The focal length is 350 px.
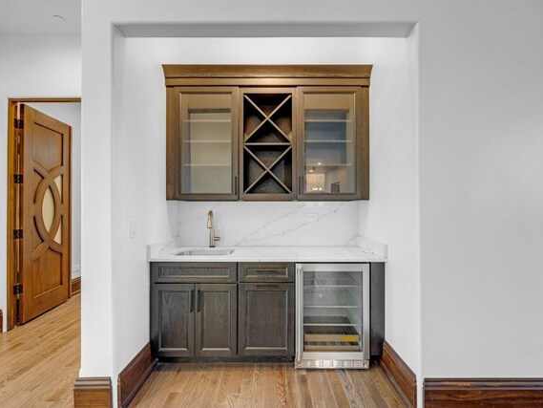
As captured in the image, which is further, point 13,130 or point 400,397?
point 13,130

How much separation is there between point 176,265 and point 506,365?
2332 millimetres

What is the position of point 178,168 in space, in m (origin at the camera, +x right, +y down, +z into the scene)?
(-0.84, -0.32, 3.12)

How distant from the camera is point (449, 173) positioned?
2.08 meters

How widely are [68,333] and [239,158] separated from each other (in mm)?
2468

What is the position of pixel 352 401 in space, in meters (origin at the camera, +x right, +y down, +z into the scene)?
(0.53, 1.29, 2.25)

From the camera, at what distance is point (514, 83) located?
210 cm

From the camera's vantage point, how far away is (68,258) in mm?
4647

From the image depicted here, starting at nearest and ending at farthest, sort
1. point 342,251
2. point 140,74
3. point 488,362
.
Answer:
point 488,362 < point 140,74 < point 342,251

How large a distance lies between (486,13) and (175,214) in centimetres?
288

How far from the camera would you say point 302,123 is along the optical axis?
3130 mm

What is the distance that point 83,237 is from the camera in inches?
82.3

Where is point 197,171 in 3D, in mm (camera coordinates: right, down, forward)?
(-681, -296, 3161)

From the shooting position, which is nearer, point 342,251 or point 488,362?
point 488,362

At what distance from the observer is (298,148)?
3.13 meters

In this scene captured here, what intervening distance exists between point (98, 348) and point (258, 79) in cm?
243

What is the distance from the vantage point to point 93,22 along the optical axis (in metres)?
2.10

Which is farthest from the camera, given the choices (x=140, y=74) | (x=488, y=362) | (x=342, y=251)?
(x=342, y=251)

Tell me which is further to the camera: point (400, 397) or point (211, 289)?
point (211, 289)

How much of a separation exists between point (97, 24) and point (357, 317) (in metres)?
2.76

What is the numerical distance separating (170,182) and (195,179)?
221 mm

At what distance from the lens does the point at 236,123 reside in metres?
3.13

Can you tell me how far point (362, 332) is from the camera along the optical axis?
2761 mm
